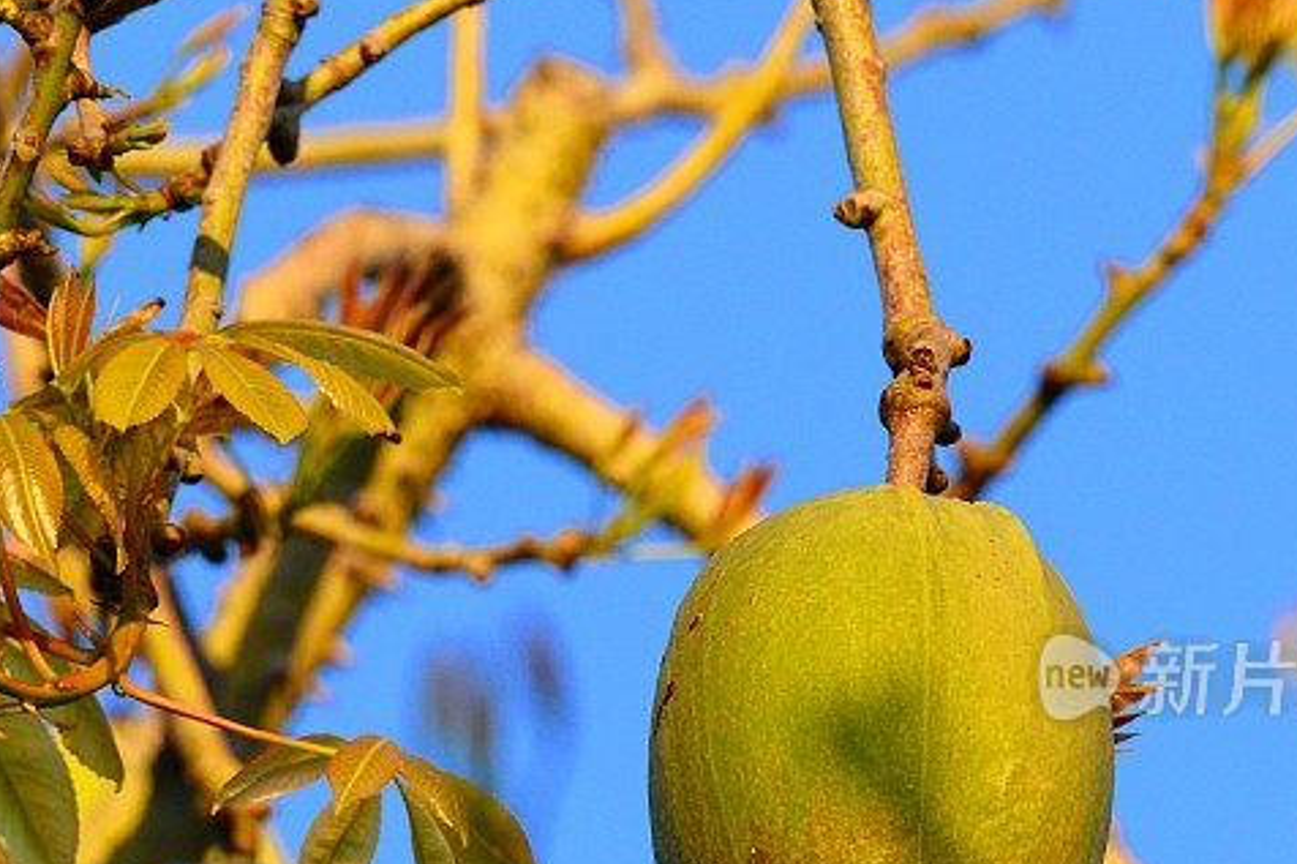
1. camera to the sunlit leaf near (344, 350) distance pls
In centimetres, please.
80.6cm
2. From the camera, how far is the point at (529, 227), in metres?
1.302m
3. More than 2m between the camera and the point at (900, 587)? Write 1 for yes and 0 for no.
0
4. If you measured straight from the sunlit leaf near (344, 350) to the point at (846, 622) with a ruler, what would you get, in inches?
3.9in
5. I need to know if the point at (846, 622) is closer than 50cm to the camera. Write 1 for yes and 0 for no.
0
